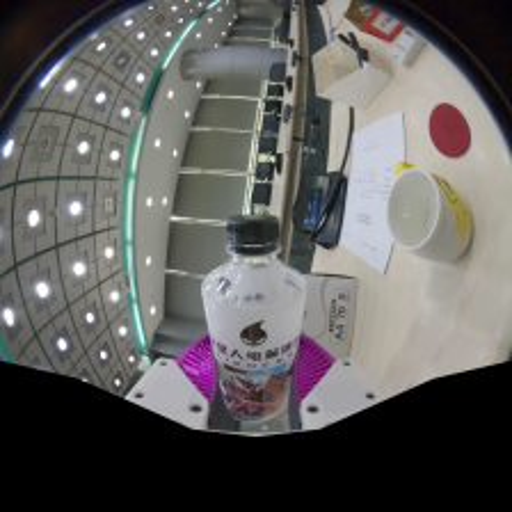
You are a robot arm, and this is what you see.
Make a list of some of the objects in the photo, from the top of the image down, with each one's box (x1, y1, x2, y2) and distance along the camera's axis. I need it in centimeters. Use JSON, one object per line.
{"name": "white paper sheet", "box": [341, 112, 405, 274], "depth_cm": 29.2}
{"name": "black power adapter", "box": [311, 174, 347, 249], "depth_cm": 49.9}
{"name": "white paper box", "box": [304, 274, 359, 359], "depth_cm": 34.5}

